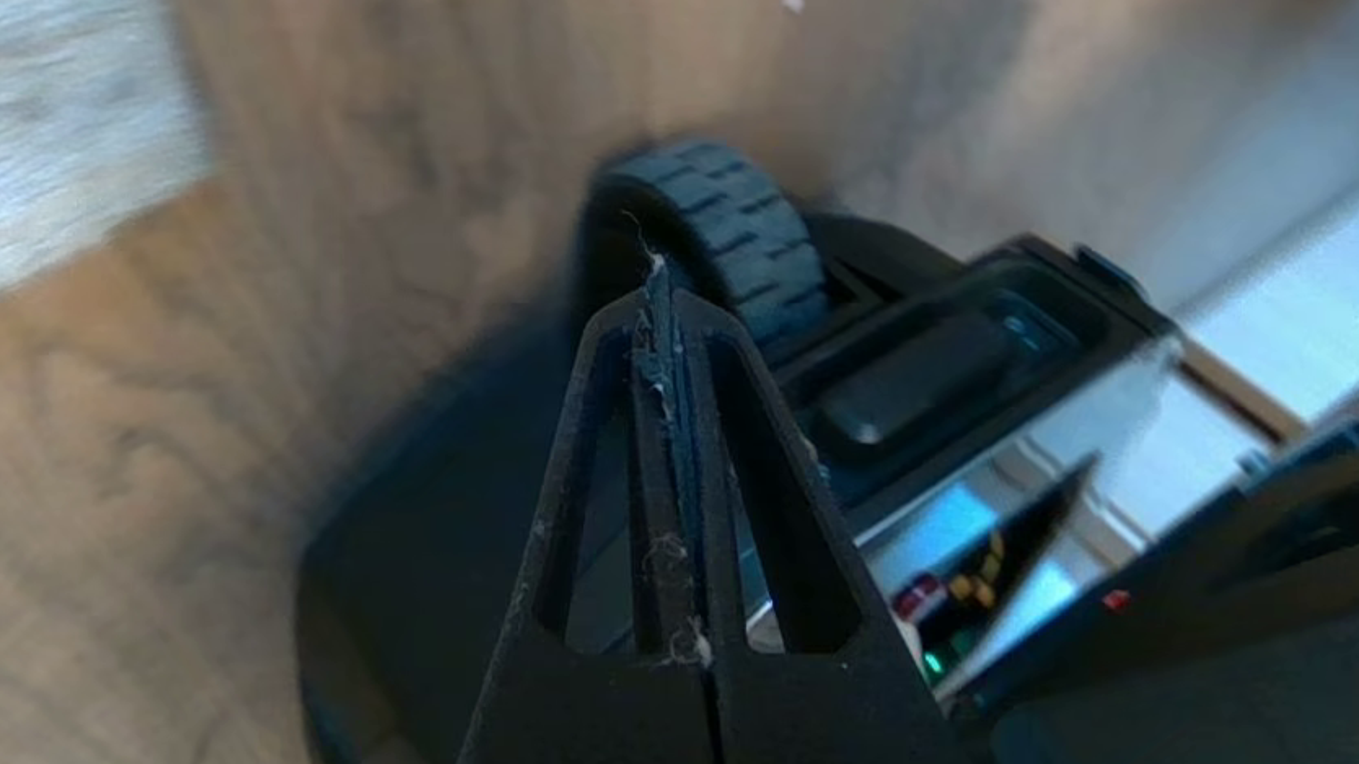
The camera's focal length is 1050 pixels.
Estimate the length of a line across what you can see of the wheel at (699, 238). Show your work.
Physical span ≈ 12.5 cm
Opposite edges: (582, 224), (815, 252)
Apparent span = √((815 − 582)² + (252 − 224)²) = 235 px
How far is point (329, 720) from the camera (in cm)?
59.4
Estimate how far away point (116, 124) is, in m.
0.37
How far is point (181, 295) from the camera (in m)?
0.46
